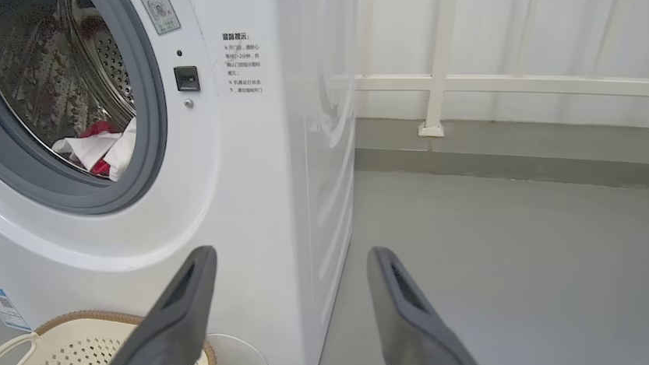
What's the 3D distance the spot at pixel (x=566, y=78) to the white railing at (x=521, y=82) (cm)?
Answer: It's about 11.8 cm.
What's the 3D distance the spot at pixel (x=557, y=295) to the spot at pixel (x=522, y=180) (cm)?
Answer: It's about 46.5 cm.
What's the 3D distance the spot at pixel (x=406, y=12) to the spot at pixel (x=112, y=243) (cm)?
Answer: It's about 105.5 cm.
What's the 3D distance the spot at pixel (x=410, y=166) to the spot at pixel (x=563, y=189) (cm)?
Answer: It's about 40.1 cm.
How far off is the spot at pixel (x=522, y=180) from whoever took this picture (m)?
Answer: Depth: 1.142 m.
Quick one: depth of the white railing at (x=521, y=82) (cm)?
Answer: That's 117.8 cm.
